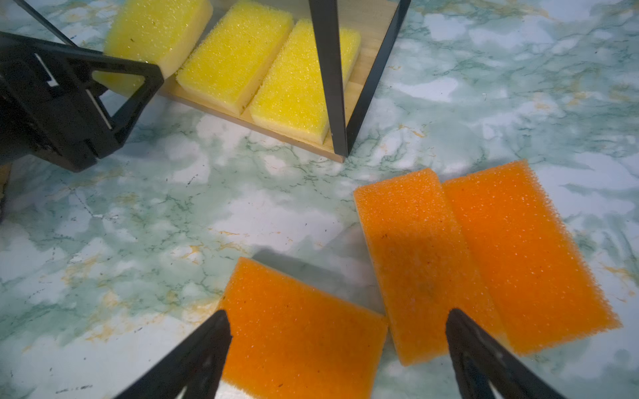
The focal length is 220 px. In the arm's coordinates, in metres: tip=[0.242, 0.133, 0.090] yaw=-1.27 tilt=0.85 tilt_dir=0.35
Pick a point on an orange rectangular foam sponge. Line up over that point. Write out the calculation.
Orange rectangular foam sponge: pixel (307, 344)
Spot straight below the gripper: (340, 309)
Error right in the picture ≈ -0.023 m
Error up in the picture ≈ -0.019 m
Picture right, in the arm's axes = (cos(yaw), sin(yaw)) = (cos(-1.27), sin(-1.27)) = (0.296, -0.955)
Picture up, in the arm's axes = (-sin(yaw), cos(yaw)) = (0.955, 0.296)
Move = error right × picture right + error up × picture up = -0.023 × (0.296, -0.955) + (-0.019) × (0.955, 0.296) = (-0.025, 0.016) m
New position = tip + move = (0.242, 0.133) + (-0.025, 0.016) = (0.217, 0.149) m
Length of the move = √((-0.025)² + 0.016²) = 0.030 m
Lined up before moving (within 0.02 m)? 0.030 ≥ 0.02, so no
